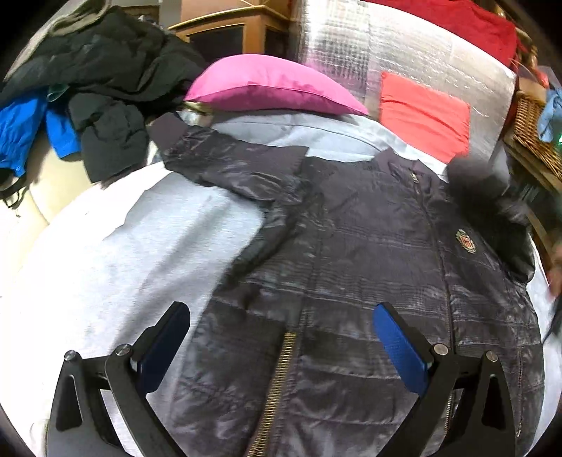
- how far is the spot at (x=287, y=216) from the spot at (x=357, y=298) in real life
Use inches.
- 4.4 inches.
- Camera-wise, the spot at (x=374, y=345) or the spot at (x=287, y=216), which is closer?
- The spot at (x=374, y=345).
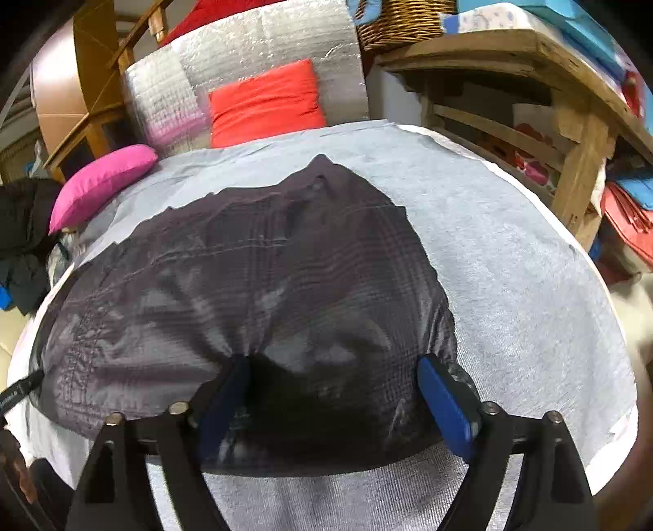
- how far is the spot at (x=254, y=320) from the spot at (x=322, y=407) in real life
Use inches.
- 2.1 inches.
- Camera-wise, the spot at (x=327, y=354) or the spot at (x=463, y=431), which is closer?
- The spot at (x=463, y=431).
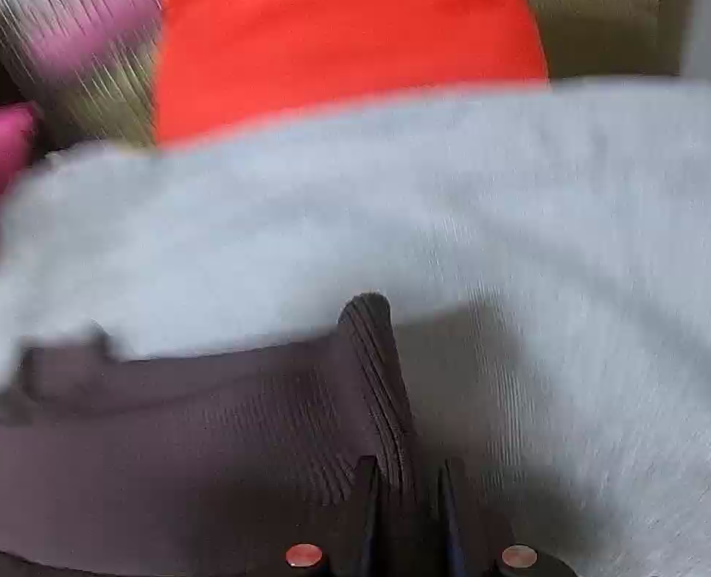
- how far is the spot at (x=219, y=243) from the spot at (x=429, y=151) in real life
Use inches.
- 5.5 inches.
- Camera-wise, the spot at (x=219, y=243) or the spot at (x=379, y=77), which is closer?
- The spot at (x=219, y=243).
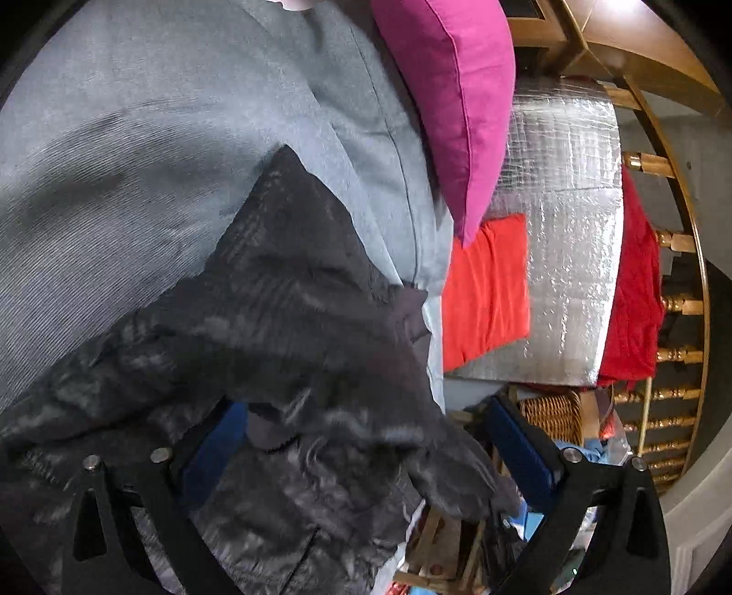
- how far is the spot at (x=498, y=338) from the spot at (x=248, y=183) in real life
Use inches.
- 31.4 inches.
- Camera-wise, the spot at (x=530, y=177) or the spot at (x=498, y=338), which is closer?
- The spot at (x=530, y=177).
